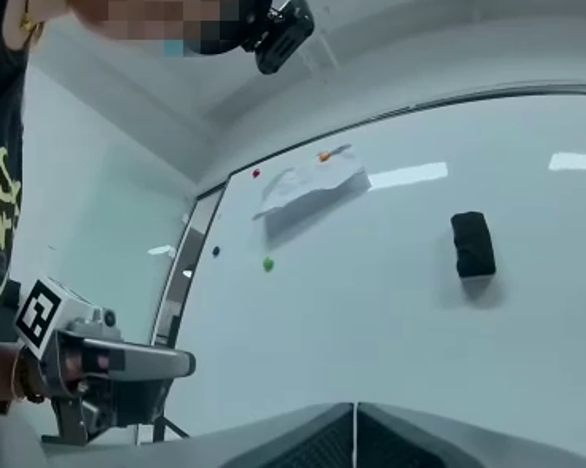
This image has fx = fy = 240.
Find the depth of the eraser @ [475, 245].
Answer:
Close to 28.1cm.
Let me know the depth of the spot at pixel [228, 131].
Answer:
About 257.0cm from the camera.
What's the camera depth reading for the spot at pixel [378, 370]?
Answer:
Approximately 30.0cm.
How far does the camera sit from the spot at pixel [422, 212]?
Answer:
Looks like 41.0cm.
